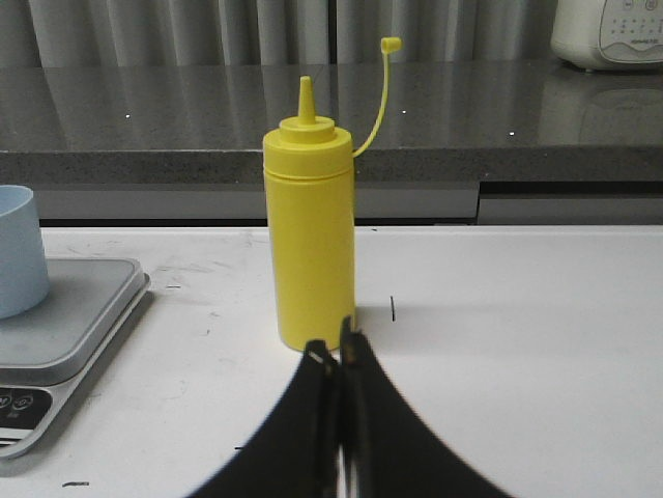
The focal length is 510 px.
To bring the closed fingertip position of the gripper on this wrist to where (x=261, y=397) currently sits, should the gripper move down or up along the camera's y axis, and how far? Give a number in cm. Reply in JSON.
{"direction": "down", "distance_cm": 8.0}

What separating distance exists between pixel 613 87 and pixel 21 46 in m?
1.208

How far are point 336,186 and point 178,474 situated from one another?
197 millimetres

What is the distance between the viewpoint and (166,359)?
39.5 centimetres

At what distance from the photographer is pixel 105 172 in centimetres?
57.7

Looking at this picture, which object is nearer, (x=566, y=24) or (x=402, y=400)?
(x=402, y=400)

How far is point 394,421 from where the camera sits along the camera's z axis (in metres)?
0.078

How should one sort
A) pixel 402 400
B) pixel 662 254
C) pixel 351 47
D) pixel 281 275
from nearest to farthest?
pixel 402 400, pixel 281 275, pixel 662 254, pixel 351 47

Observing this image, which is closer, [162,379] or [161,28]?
[162,379]

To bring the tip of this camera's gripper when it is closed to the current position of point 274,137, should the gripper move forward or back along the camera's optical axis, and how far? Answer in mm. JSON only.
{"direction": "forward", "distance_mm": 223}

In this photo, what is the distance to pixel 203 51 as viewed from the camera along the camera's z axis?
1.142 metres

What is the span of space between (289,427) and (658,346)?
16.05 inches

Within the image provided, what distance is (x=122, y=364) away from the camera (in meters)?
0.390

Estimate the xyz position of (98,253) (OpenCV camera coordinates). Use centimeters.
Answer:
(-24.7, 1.8, 55.3)

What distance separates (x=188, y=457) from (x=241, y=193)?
333mm

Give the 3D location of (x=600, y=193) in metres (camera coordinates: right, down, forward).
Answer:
(0.298, -0.048, 0.565)

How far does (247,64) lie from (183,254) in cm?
72.1

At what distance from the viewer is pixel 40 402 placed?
0.328 metres

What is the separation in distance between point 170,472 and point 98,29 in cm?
111.8

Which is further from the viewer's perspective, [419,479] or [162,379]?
[162,379]

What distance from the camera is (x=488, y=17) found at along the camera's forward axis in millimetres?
1096

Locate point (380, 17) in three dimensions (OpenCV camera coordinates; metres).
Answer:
(0.111, -0.467, 1.092)

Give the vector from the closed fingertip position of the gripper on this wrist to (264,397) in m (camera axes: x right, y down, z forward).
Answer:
(-0.047, 0.080, 0.238)

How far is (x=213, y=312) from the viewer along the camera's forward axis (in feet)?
1.475

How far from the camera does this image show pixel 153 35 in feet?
3.771

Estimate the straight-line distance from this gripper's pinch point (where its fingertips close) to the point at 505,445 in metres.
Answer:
0.241

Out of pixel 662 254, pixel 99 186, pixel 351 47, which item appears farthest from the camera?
pixel 351 47
